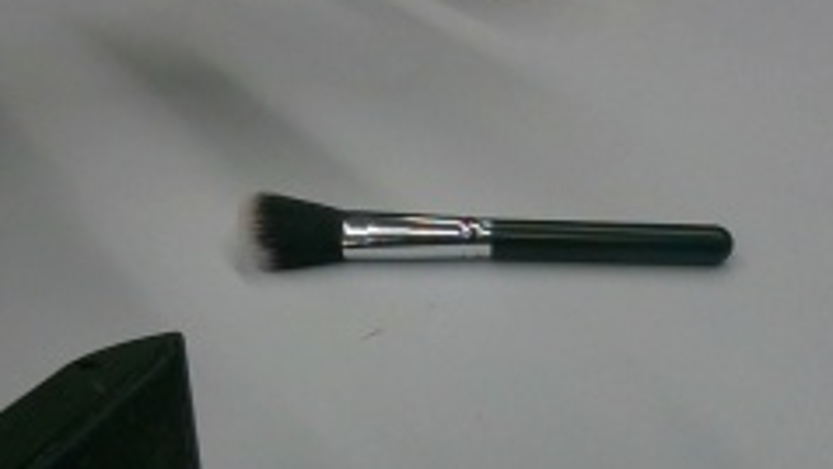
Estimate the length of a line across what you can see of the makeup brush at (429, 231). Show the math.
True size ≈ 14.4 cm
Endpoints: (253, 231), (726, 231)
Size in pixels = 726 - 253 = 473 px
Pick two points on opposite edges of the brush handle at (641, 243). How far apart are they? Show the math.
True size ≈ 7.3 cm
Endpoints: (491, 239), (729, 246)
Size in pixels = √((729 - 491)² + (246 - 239)²) = 238 px
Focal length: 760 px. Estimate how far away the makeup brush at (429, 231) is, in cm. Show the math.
Depth = focal length × true size / size in pixels = 760 × 14.4 / 473 = 23.1 cm
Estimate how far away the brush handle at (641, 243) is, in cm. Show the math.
Depth = focal length × true size / size in pixels = 760 × 7.3 / 238 = 23.3 cm
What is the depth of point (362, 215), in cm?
23.7
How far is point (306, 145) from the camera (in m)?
0.28
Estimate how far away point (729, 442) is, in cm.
19.1
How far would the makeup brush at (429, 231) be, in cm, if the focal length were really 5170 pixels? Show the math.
Depth = focal length × true size / size in pixels = 5170 × 14.4 / 473 = 157.4 cm
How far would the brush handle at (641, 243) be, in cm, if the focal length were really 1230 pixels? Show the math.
Depth = focal length × true size / size in pixels = 1230 × 7.3 / 238 = 37.7 cm
